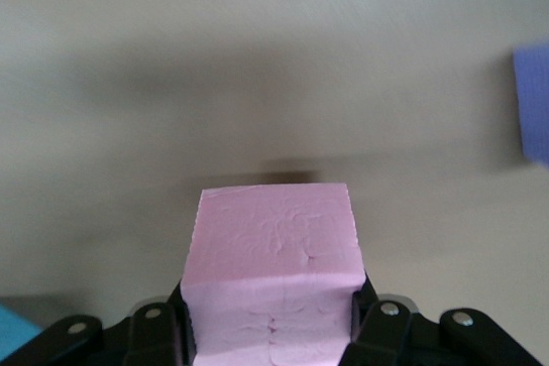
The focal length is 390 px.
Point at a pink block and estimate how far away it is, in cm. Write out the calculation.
Position in the image: (275, 267)
Opposite edges: (183, 277), (364, 277)
Size in the image = 364 - 183 = 181 px
Physical size ≈ 5.7 cm
Distance = focal length * physical size / size in the image = 390 * 5.7 / 181 = 12.3 cm
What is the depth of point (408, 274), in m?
0.220
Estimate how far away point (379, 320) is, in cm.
10.8
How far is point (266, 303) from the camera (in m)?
0.123
